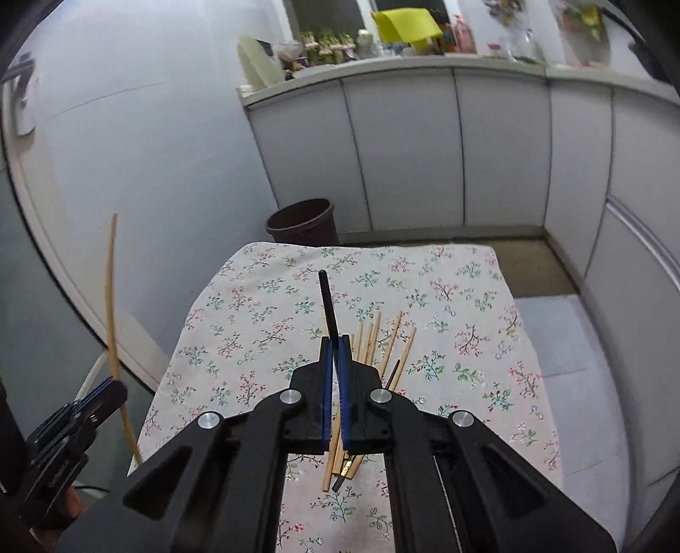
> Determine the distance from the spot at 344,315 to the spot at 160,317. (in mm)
It comes to 466 millimetres.
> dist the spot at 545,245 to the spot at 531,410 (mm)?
I'd say 1016 millimetres.
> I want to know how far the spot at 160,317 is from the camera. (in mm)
Roughly 546 millimetres from the viewpoint.
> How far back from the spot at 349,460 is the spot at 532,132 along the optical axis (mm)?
Looks like 392 millimetres.
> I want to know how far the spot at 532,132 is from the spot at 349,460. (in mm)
Estimated: 1124 millimetres.
